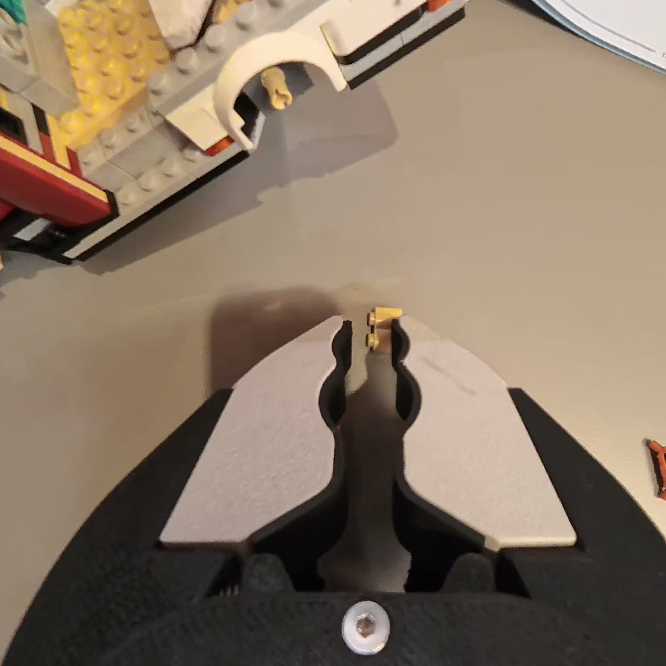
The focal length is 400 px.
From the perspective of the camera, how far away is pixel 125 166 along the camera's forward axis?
4.64 inches

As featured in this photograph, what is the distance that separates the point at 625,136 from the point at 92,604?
22.9cm

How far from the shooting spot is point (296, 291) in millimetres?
156

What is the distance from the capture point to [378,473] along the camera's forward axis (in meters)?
0.142

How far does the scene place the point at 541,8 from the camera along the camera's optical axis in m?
0.178

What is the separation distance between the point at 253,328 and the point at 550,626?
127mm

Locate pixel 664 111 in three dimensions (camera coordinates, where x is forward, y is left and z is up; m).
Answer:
(0.167, -0.148, 0.097)

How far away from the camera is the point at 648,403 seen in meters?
0.144

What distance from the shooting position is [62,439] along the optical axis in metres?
0.148

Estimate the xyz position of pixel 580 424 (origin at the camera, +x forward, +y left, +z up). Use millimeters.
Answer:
(143, -95, -36)

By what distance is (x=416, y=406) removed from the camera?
0.293 feet

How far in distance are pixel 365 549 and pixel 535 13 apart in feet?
0.774

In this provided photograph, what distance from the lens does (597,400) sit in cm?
14.5

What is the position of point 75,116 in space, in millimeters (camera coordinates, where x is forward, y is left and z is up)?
(115, 65, 55)

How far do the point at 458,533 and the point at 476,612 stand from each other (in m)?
0.015

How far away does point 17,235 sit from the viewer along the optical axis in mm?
125
